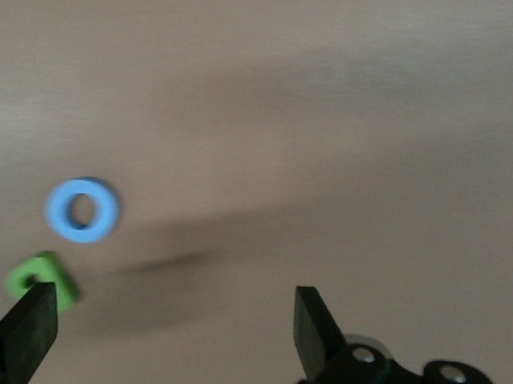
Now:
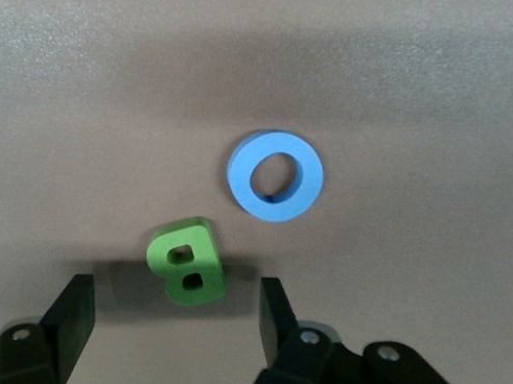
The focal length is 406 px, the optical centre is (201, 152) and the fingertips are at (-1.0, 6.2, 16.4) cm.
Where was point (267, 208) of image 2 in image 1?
[81, 233]
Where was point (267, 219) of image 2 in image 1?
[85, 241]
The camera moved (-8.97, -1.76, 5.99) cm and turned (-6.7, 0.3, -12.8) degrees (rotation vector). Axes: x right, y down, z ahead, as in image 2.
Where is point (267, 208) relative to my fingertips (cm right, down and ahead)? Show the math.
In image 1: (81, 233)
Lens distortion: small
Corrected for the turn = (81, 233) rotated by (6.7, -0.3, 12.8) degrees = (71, 157)
Disparity in x = 71 − 267 = -196 px
Pixels from centre = 71 − 201 = -130 px
Depth = (focal length × move right − pixels from centre × move ahead) ÷ disparity = (406 × (-8.97) − (-130) × 5.99) ÷ (-196) = (-3641.82 − (-778.7)) ÷ (-196) = -2863.12 ÷ (-196) = 14.6 cm
Right of the camera = (x − centre x) × depth ÷ focal length = (267 − 201) × 14.6 ÷ 406 = 2.4 cm
Down from the camera = (y − centre y) × depth ÷ focal length = (208 − 152) × 14.6 ÷ 406 = 2.0 cm
Offset = (right, down, depth) − fingertips = (2.4, 2.0, 14.6) − (-1.0, 6.2, 16.4) = (3.4, -4.2, -1.8) cm
Between the fingers? no
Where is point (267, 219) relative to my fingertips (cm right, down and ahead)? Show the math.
In image 1: (85, 241)
Lens distortion: small
Corrected for the turn = (85, 241) rotated by (6.7, -0.3, 12.8) degrees = (73, 165)
Disparity in x = 73 − 267 = -194 px
Pixels from centre = 73 − 201 = -128 px
Depth = (focal length × move right − pixels from centre × move ahead) ÷ disparity = (406 × (-8.97) − (-128) × 5.99) ÷ (-194) = (-3641.82 − (-766.72)) ÷ (-194) = -2875.1 ÷ (-194) = 14.8 cm
Right of the camera = (x − centre x) × depth ÷ focal length = (267 − 201) × 14.8 ÷ 406 = 2.4 cm
Down from the camera = (y − centre y) × depth ÷ focal length = (219 − 152) × 14.8 ÷ 406 = 2.4 cm
Offset = (right, down, depth) − fingertips = (2.4, 2.4, 14.8) − (-1.0, 6.2, 16.4) = (3.4, -3.8, -1.6) cm
Between the fingers? no
